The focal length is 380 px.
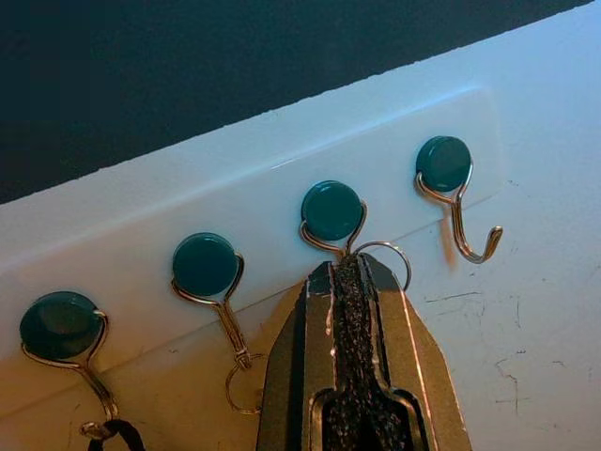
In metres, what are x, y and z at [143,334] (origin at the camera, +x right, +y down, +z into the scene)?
(-0.048, 0.033, 0.112)

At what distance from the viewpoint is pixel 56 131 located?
0.10 m

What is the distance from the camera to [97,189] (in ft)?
0.34

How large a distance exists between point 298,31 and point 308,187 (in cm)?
4.6

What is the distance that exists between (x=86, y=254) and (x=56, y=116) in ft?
0.12

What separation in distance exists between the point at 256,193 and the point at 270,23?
4.9cm

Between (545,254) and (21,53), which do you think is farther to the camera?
(545,254)

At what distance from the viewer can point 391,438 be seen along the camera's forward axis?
0.06m

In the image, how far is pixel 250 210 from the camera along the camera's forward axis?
115mm

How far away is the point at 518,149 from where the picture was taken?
0.449 ft

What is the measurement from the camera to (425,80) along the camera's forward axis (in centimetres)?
12.3

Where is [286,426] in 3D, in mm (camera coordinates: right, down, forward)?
(-3, 33, 62)

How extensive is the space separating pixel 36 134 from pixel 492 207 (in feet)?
0.48

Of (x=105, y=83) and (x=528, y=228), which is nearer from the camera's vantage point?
(x=105, y=83)

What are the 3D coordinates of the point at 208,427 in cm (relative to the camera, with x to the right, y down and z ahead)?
(-3.1, 6.6, 12.3)

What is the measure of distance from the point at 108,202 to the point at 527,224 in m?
0.15

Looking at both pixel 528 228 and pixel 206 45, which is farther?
pixel 528 228

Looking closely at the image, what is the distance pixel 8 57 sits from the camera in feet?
0.32

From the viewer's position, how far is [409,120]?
0.403 ft

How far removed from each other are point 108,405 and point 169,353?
2.3 cm

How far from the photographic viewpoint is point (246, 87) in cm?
11.1
